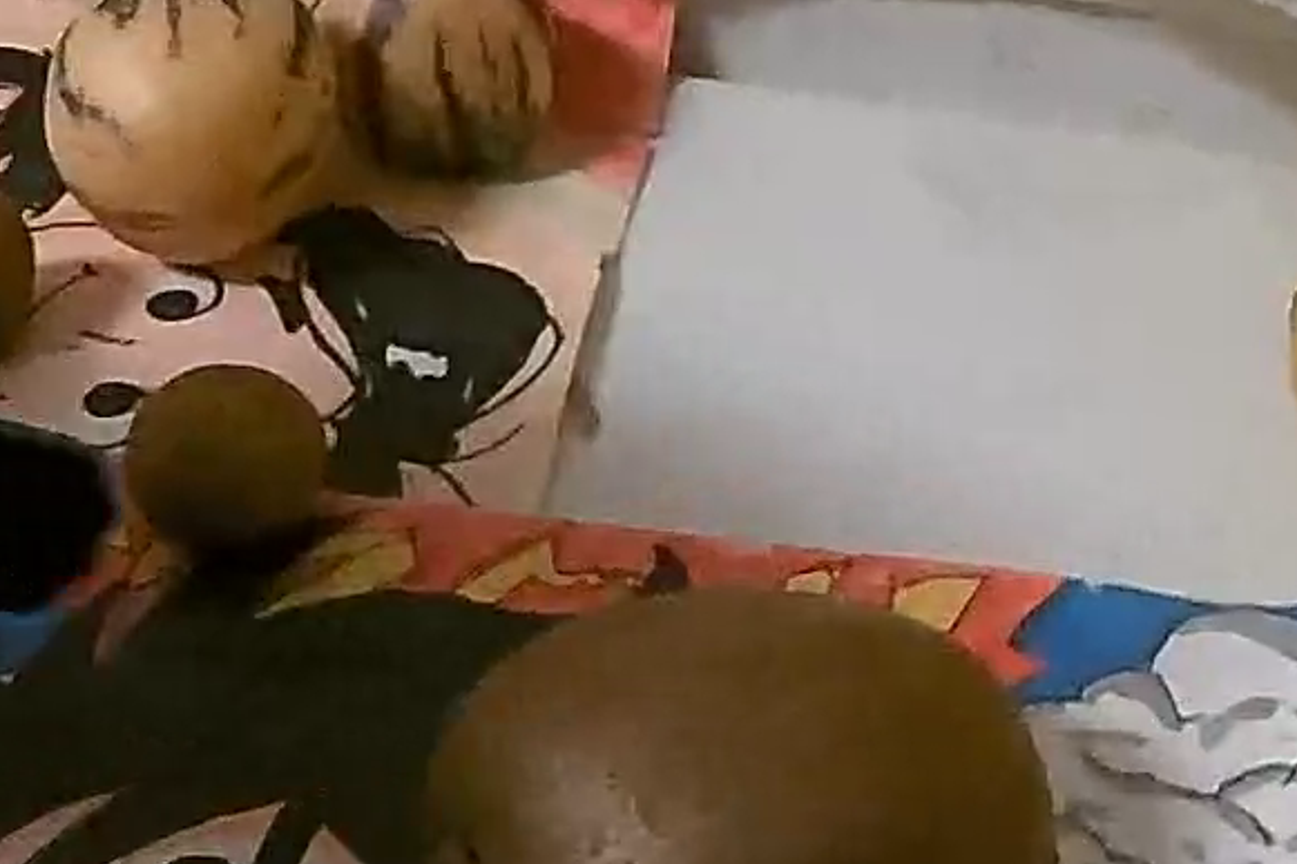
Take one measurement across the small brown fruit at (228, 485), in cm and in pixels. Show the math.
True size ≈ 2.7 cm
Edges: (218, 364), (234, 555)
Size in the image = sqrt((234 - 218)^2 + (555 - 364)^2) = 192 px
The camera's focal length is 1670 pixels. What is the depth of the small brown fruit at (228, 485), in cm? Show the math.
Distance from the camera = focal length * true size / size in the image = 1670 * 2.7 / 192 = 23.5 cm
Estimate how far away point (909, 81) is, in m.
0.350
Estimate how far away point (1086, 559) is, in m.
0.247
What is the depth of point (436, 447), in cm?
25.2
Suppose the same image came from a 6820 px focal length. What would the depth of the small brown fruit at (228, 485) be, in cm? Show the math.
Distance from the camera = focal length * true size / size in the image = 6820 * 2.7 / 192 = 95.9 cm
